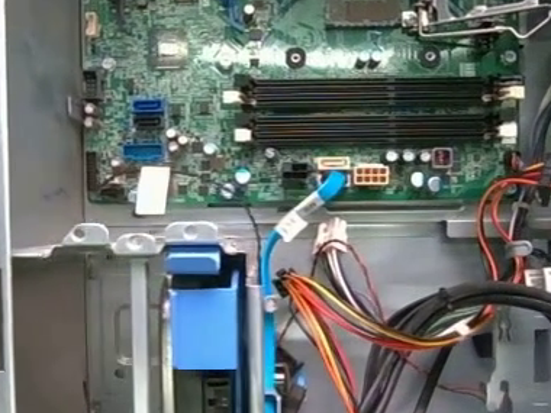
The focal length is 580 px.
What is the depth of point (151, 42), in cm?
32.6
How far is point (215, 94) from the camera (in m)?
0.327
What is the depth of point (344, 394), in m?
0.269
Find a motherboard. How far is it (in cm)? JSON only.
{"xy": [258, 60], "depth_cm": 32.5}
